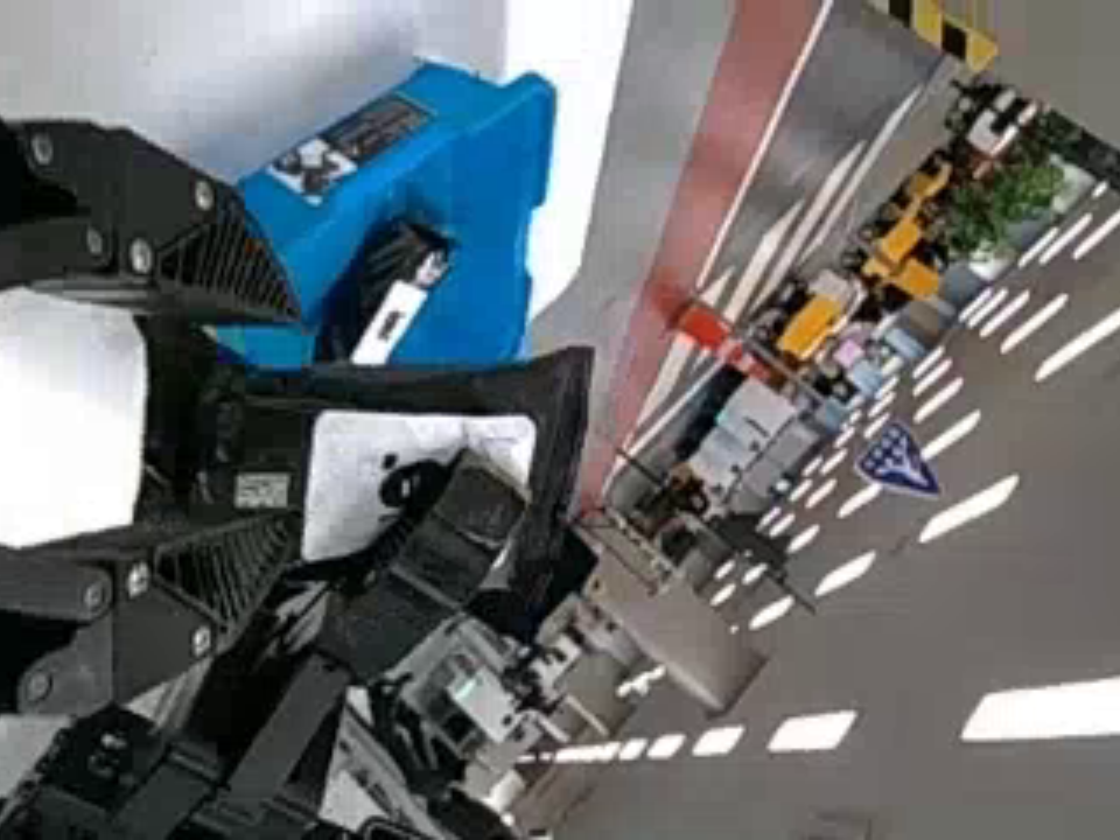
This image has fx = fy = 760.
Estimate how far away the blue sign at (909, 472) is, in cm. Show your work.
Real size ≈ 45.1 cm
Endpoints: (873, 442), (938, 495)
Size in pixels = sqrt((938 - 873)^2 + (495 - 442)^2) = 84 px
Depth = focal length * real size / size in pixels = 760 * 45.1 / 84 = 408.0 cm
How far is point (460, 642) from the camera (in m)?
6.031
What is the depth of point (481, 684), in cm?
606.9
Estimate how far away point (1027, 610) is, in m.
3.833
